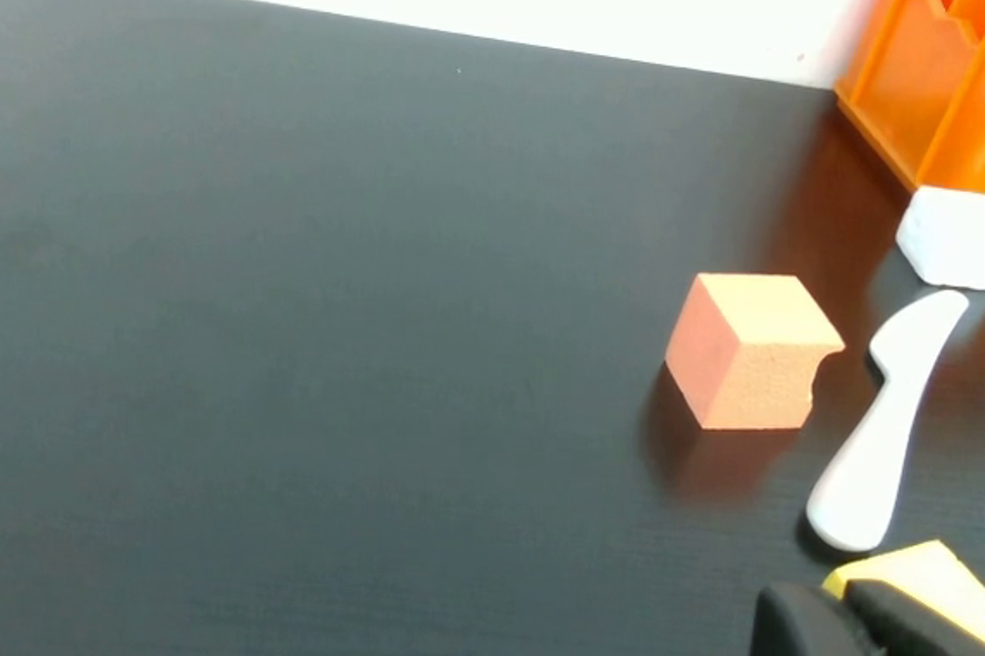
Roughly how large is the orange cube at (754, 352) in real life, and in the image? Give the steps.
True size ≈ 5.3 cm
Edges: (668, 350), (827, 354)
Apparent size = √((827 − 668)² + (354 − 350)²) = 159 px
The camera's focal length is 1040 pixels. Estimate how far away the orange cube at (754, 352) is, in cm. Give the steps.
Depth = focal length × true size ÷ apparent size = 1040 × 5.3 ÷ 159 = 34.7 cm
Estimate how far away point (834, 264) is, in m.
0.445
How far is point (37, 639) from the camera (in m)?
0.248
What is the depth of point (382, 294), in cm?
37.5
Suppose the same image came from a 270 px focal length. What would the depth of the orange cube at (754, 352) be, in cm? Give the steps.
Depth = focal length × true size ÷ apparent size = 270 × 5.3 ÷ 159 = 9.0 cm
